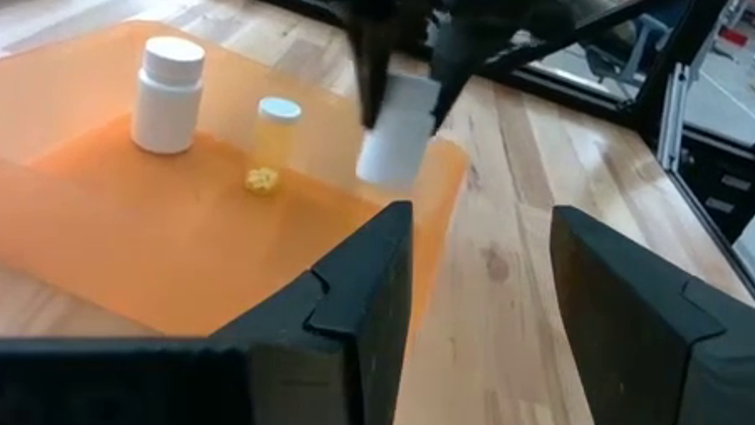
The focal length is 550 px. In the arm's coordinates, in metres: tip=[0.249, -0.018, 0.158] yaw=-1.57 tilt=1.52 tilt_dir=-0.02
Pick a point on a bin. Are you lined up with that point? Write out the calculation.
Bin: at (84, 252)
Spot straight below the gripper: below the image
Gap right in the image ~ -0.134 m
Gap up in the image ~ 0.109 m
Image right, in the arm's axes = (cos(yaw), sin(yaw)) = (cos(-1.57), sin(-1.57)) = (0.001, -1.000)
Image up, in the arm's axes = (-sin(yaw), cos(yaw)) = (1.000, 0.001)
Move = gap right * image right + gap up * image up = -0.134 * (0.001, -1.000) + 0.109 * (1.000, 0.001) = (0.109, 0.134) m
Target = tip + move = (0.249, -0.018) + (0.109, 0.134) = (0.358, 0.116) m
Length of the move = sqrt(0.109**2 + 0.134**2) = 0.173 m
Lined up (within 0.02 m)? 0.173 >= 0.02, so no
